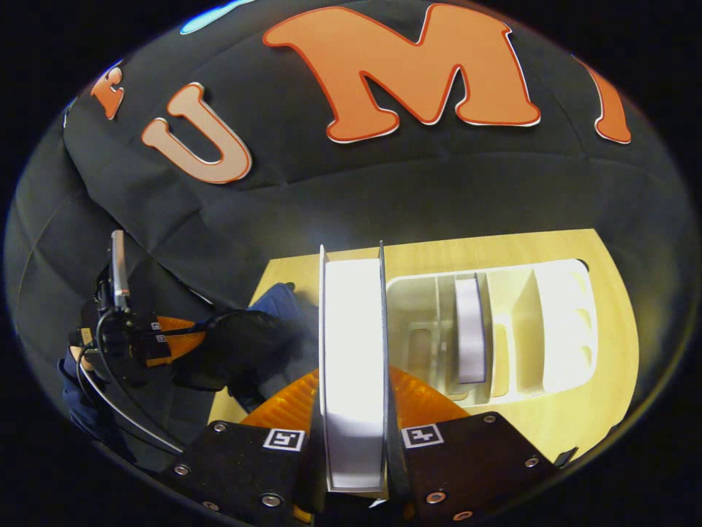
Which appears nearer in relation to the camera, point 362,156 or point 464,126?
point 464,126

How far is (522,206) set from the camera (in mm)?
407

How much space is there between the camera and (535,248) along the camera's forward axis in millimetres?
482

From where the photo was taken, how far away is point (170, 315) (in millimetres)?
614

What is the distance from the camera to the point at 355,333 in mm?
123

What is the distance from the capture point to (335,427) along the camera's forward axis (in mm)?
95

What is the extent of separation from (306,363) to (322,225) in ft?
1.239

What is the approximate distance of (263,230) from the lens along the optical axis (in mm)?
615

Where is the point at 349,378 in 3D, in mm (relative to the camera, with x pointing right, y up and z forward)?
(-1, -69, 111)

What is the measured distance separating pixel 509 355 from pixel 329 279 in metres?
0.452

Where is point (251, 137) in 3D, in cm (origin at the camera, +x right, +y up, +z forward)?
(-17.7, 25.8, 33.3)

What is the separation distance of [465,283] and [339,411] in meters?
0.275

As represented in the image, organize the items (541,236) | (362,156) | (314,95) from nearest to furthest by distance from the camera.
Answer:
(314,95) → (362,156) → (541,236)

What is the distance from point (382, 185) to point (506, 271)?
28.7 cm

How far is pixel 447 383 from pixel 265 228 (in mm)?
618

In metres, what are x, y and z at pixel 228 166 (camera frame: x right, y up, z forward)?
(-0.253, 0.232, 0.397)

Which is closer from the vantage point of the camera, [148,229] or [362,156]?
[362,156]

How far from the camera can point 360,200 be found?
47.9cm

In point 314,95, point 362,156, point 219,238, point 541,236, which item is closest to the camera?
point 314,95

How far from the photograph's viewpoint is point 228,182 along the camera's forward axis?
1.457 feet

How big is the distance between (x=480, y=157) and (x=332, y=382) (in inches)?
16.67

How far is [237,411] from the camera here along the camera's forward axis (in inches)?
19.77

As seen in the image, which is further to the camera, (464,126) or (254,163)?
(254,163)
